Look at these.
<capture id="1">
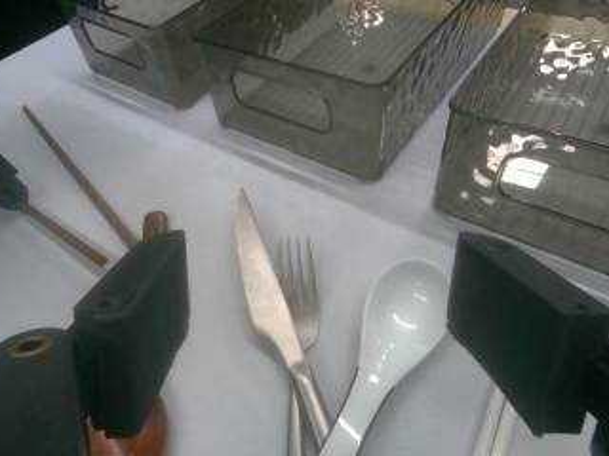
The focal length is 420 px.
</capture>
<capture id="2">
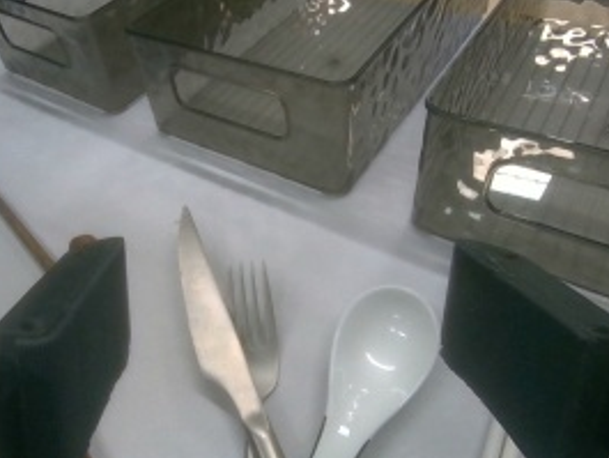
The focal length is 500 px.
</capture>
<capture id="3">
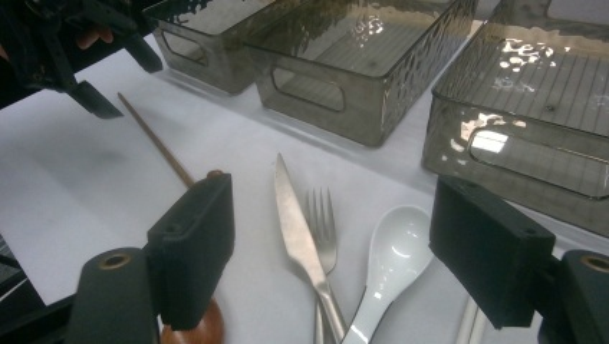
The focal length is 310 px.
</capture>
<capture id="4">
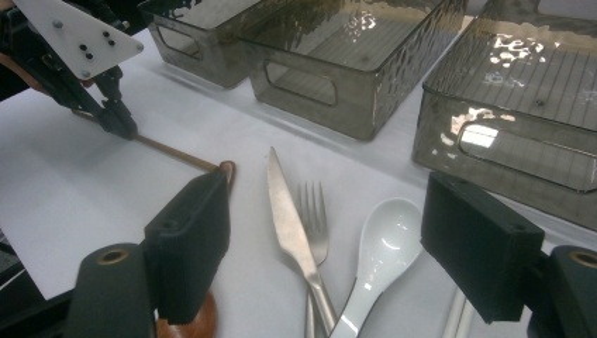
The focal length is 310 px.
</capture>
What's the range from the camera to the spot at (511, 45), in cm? 36.2 centimeters
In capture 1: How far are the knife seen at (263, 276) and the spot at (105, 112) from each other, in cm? 25.6 centimeters
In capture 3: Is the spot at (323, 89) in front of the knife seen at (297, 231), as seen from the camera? No
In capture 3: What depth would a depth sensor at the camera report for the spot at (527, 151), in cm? 24.6 centimeters
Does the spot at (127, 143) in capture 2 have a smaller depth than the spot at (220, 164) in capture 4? No
